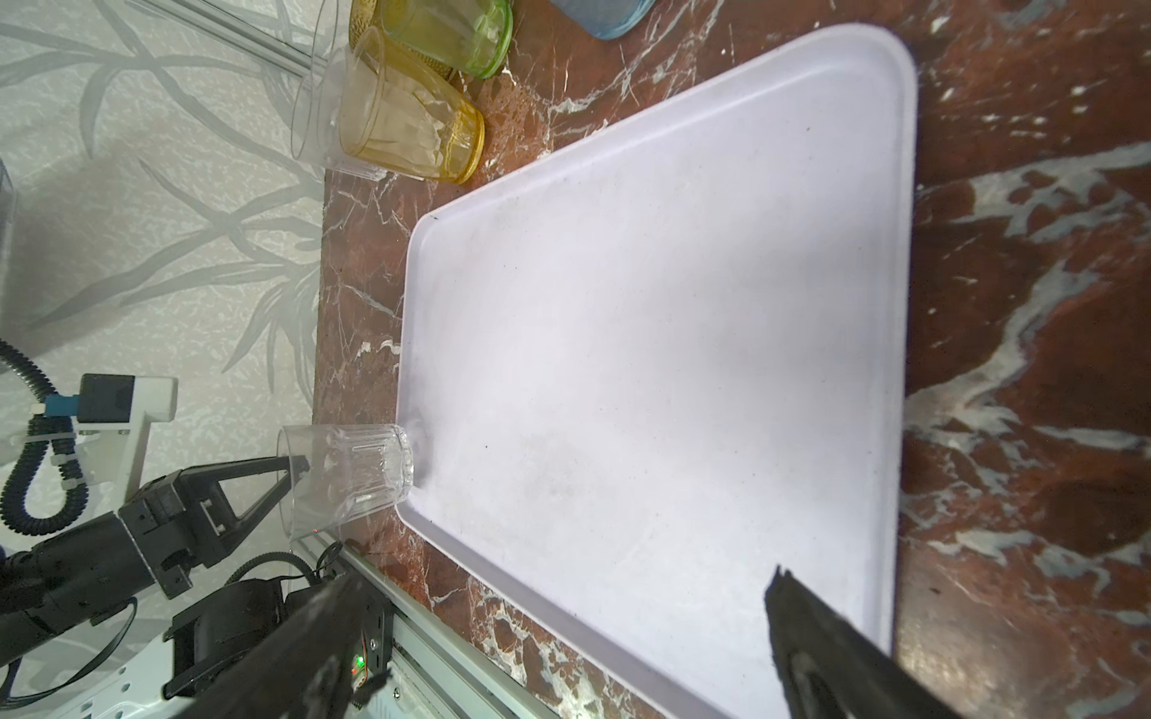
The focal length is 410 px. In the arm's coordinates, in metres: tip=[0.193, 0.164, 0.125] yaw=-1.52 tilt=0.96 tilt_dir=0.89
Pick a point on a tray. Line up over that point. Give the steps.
Tray: at (657, 310)
Going straight down, the gripper lands at: (750, 510)
Offset right in the image ≈ -0.042 m
Offset up in the image ≈ 0.088 m
Image right, in the arm's axes = (cos(yaw), sin(yaw)) = (cos(-1.52), sin(-1.52)) = (0.051, -0.999)
Image up, in the arm's axes = (-sin(yaw), cos(yaw)) = (0.999, 0.051)
Move = offset right × image right + offset up × image up = -0.042 × (0.051, -0.999) + 0.088 × (0.999, 0.051) = (0.086, 0.046) m
Target = tip + move = (0.193, 0.164) + (0.086, 0.046) = (0.279, 0.210) m
Distance to move = √(0.086² + 0.046²) = 0.098 m
Lined up before the move (within 0.02 m)? 0.098 ≥ 0.02, so no
